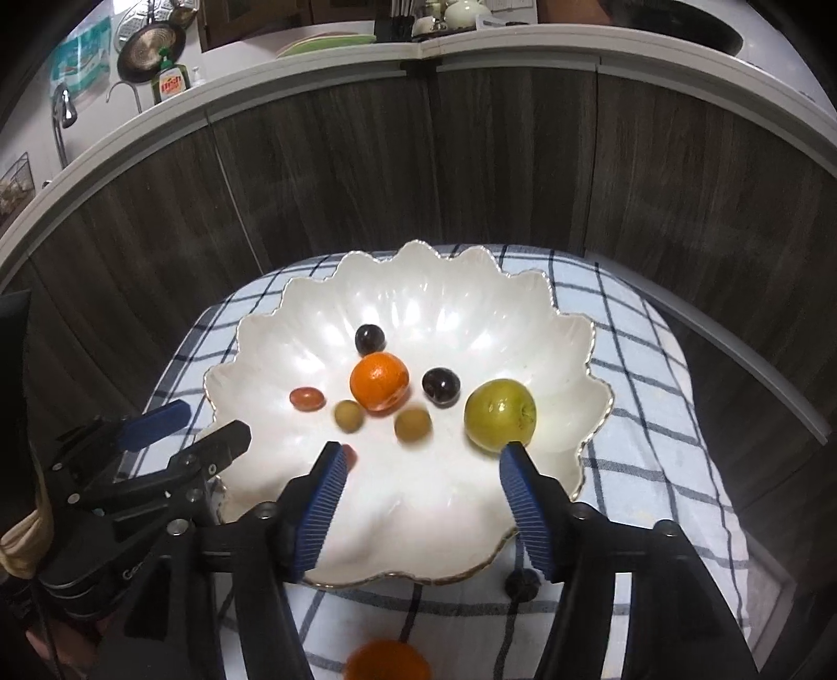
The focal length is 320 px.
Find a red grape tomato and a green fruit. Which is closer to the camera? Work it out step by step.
Red grape tomato: at (306, 399), depth ≈ 24.7 cm
Green fruit: at (500, 415), depth ≈ 18.7 cm
Depths: 18.7 < 24.7
Answer: green fruit
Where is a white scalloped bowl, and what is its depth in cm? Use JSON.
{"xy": [419, 293], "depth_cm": 30.0}
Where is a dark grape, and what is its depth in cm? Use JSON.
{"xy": [523, 582], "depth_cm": 14.6}
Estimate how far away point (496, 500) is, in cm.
18.1
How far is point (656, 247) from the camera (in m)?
0.371
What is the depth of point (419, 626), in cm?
14.3
